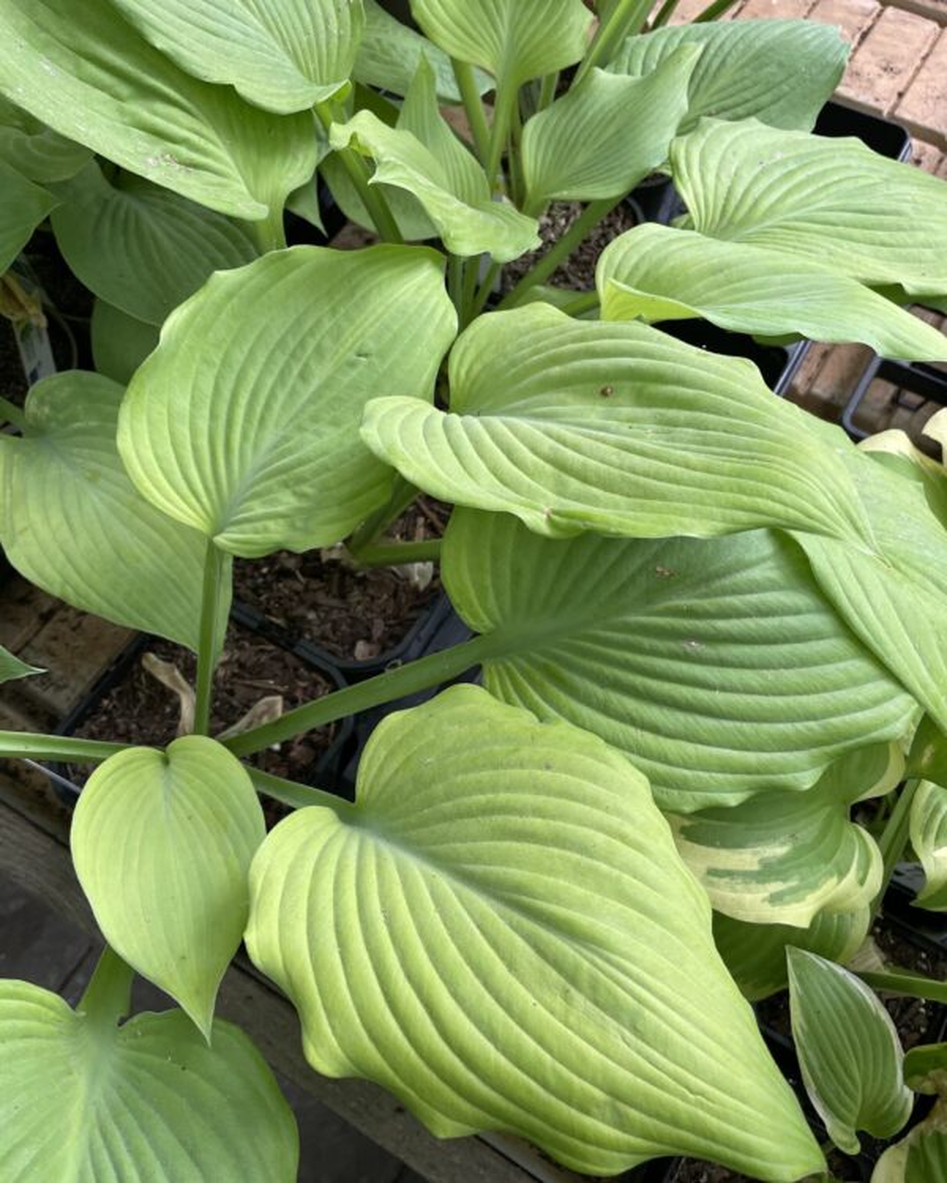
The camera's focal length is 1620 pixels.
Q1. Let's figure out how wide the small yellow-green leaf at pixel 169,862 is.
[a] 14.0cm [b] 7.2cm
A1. b

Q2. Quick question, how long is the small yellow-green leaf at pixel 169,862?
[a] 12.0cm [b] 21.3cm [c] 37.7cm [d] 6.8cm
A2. a

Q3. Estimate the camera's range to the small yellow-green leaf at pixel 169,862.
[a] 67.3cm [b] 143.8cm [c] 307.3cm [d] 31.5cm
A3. a

